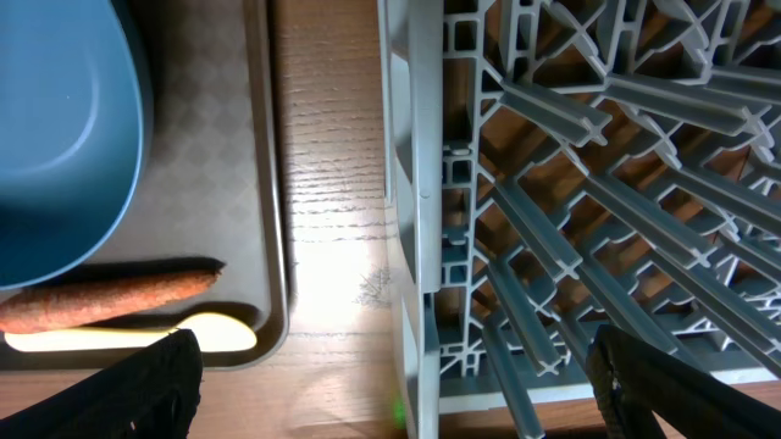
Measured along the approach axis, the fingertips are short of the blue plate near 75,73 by 12.7 centimetres.
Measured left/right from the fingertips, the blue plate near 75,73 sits 15.1 centimetres to the left.
